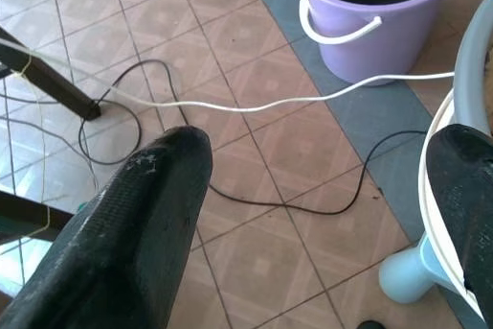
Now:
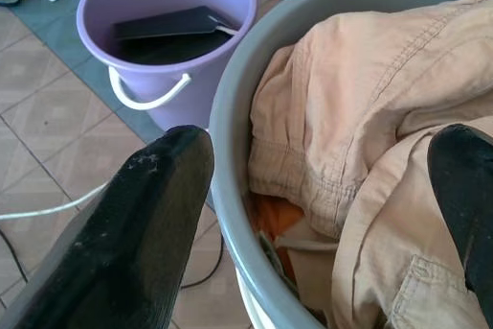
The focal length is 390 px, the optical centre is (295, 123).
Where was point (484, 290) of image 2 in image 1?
on the gripper
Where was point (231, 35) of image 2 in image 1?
out of view
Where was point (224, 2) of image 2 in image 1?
out of view
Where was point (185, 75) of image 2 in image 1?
[377, 18]
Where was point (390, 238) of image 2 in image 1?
out of view
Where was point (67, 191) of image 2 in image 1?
[238, 101]
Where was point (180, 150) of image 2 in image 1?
on the gripper
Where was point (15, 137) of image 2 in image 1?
[208, 47]
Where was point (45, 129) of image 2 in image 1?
[231, 45]
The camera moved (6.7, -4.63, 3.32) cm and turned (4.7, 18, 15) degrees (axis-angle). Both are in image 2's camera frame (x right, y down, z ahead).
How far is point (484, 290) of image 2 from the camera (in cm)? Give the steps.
Match in image 1: it moves with the camera, so can't triangulate
Estimated depth ~ 7.6 cm
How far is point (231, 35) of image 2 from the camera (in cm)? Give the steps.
Match in image 1: out of view, so can't triangulate
Estimated depth ~ 77.5 cm
